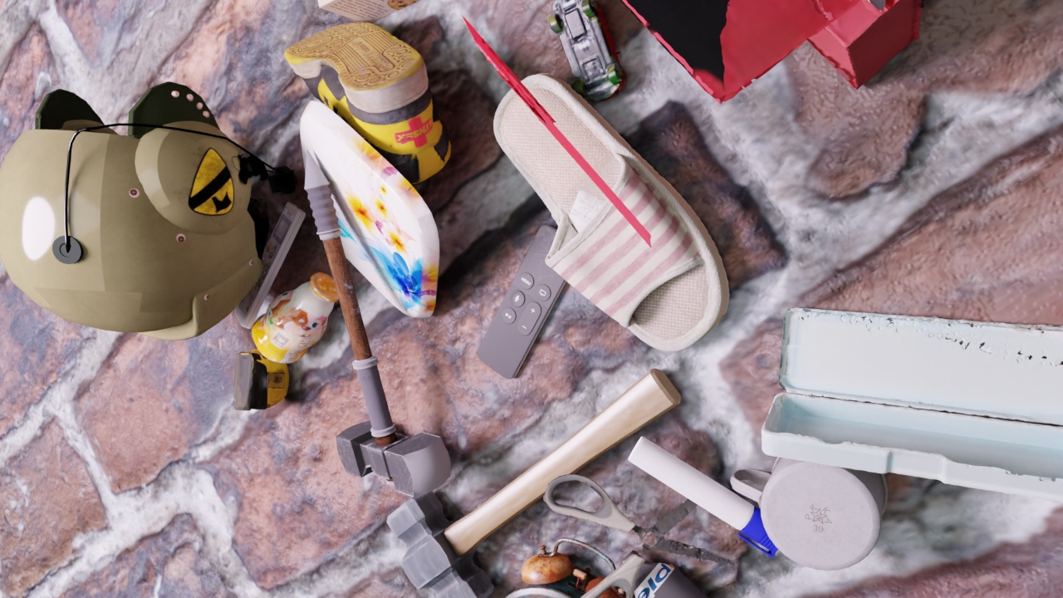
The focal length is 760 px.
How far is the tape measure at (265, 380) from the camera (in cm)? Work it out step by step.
Edge pixels: (255, 350), (255, 409)
Actual size parallel to the image plane: about 6.5 cm
Apparent size = 409 - 350 = 59 px
Depth = focal length * actual size / apparent size = 760 * 6.5 / 59 = 83.7 cm
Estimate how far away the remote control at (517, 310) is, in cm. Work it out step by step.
Edge pixels: (555, 229), (487, 365)
Actual size parallel to the image plane: about 13.9 cm
Apparent size = sqrt((555 - 487)^2 + (365 - 229)^2) = 152 px
Depth = focal length * actual size / apparent size = 760 * 13.9 / 152 = 69.5 cm
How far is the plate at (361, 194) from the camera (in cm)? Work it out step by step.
Edge pixels: (309, 102), (430, 315)
Actual size parallel to the image plane: about 22.7 cm
Apparent size = sqrt((430 - 309)^2 + (315 - 102)^2) = 245 px
Depth = focal length * actual size / apparent size = 760 * 22.7 / 245 = 70.4 cm
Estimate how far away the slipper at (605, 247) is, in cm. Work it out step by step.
Edge pixels: (496, 108), (715, 324)
Actual size parallel to the image plane: about 25.2 cm
Apparent size = sqrt((715 - 496)^2 + (324 - 108)^2) = 308 px
Depth = focal length * actual size / apparent size = 760 * 25.2 / 308 = 62.2 cm
